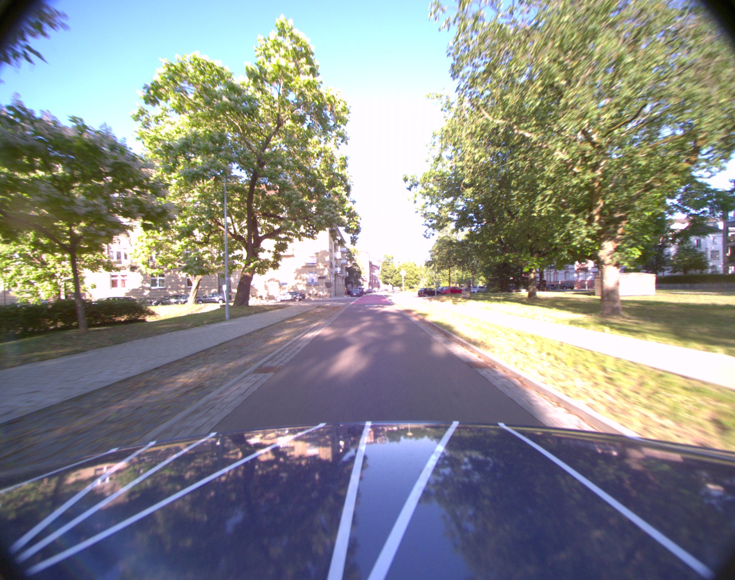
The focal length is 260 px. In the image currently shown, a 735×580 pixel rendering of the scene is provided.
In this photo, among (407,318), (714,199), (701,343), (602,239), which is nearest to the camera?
(701,343)

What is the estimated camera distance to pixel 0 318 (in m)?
7.16

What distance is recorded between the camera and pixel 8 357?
5.87 metres

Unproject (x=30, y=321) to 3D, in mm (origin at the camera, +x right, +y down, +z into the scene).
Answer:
(-10323, 853, 7864)

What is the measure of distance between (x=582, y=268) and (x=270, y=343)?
72.9 m

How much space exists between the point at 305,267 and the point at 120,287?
26.4 m

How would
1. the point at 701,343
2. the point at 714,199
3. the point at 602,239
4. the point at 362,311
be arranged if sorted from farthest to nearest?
the point at 714,199, the point at 362,311, the point at 602,239, the point at 701,343

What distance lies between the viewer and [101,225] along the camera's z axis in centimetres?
651

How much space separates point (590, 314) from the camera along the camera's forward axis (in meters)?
10.2

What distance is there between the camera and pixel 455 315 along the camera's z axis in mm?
12828

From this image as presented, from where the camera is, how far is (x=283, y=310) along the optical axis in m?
18.9

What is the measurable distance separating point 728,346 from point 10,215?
1782 cm

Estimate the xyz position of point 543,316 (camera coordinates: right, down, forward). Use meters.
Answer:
(7.08, 0.95, 10.45)

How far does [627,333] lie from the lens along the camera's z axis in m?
6.87

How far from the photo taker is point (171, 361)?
6.14 m

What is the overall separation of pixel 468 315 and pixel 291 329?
324 inches

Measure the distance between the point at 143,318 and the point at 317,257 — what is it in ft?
110

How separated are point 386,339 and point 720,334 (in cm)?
798

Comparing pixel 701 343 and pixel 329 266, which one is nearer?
pixel 701 343

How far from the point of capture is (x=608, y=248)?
28.4 feet

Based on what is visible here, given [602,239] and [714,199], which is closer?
[602,239]

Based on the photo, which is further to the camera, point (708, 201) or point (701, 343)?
point (708, 201)

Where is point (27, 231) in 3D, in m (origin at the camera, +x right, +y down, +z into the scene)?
(-8.95, -1.61, 6.78)
